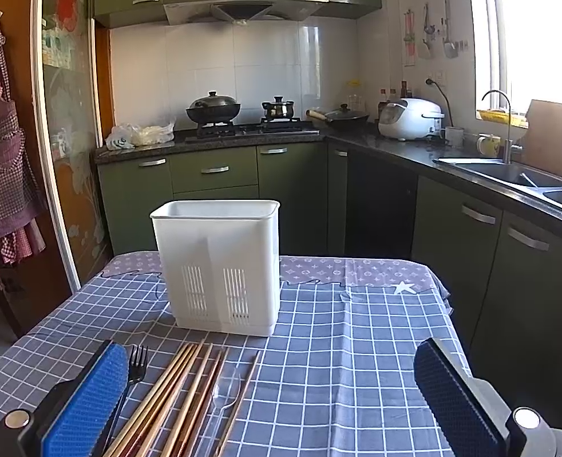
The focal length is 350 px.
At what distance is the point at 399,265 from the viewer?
23.17 inches

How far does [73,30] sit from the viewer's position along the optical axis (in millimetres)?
1348

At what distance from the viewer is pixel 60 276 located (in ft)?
4.22

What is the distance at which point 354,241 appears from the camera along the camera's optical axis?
1.74 m

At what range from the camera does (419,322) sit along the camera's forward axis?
43.4 centimetres

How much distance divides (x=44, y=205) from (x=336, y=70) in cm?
205.1

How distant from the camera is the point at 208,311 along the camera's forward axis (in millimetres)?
419

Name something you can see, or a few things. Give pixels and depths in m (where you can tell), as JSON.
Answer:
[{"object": "sink", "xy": [556, 196]}, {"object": "clear plastic spoon", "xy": [216, 414]}, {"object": "black plastic fork", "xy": [137, 363], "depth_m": 0.371}, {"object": "checked tablecloth", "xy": [356, 414], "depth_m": 0.299}, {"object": "white slotted utensil holder", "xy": [221, 264], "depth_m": 0.389}]

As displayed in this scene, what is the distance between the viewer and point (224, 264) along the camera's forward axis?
0.39 m

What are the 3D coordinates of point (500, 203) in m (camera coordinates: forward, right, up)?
(0.749, 0.542, 0.068)

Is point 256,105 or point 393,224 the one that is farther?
point 256,105

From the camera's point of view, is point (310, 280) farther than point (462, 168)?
No

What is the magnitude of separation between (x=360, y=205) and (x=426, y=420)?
4.540 ft

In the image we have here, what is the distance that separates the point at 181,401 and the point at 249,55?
2.29 m

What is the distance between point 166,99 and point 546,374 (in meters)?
2.38

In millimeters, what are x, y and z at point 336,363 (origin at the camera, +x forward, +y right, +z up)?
(367, 62, -149)

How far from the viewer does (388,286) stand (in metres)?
0.53

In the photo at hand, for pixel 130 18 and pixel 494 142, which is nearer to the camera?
pixel 494 142
